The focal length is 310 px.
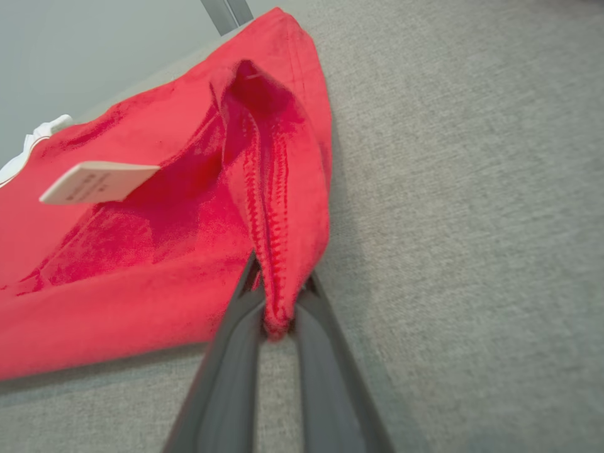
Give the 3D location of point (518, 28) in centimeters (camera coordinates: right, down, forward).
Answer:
(10.2, -9.3, 15.2)

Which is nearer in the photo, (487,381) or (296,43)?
(487,381)

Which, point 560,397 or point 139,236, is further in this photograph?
point 139,236

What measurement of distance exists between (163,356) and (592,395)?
0.138 metres

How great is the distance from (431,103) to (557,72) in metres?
0.048

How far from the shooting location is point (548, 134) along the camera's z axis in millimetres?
120

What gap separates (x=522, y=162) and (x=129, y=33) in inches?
24.86

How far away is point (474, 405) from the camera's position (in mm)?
90

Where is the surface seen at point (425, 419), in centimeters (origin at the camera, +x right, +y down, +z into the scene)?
(3.5, 5.5, 9.2)

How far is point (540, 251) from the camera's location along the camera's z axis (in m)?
0.103

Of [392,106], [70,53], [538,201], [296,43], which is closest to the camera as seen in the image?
[538,201]

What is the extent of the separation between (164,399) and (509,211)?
0.470 ft

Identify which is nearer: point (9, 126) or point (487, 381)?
point (487, 381)

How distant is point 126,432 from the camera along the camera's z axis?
0.113 metres

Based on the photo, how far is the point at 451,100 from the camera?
0.142m

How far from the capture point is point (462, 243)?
0.111 m

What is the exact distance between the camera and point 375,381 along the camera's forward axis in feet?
0.325

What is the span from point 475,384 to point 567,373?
0.023 metres

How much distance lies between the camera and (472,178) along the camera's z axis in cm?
12.1

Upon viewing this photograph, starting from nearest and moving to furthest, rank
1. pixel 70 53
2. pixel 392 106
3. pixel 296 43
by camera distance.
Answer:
1. pixel 392 106
2. pixel 296 43
3. pixel 70 53

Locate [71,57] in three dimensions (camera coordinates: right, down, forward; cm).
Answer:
(-42.6, -31.5, 51.4)

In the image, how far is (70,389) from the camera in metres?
0.135

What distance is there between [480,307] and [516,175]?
0.050 meters
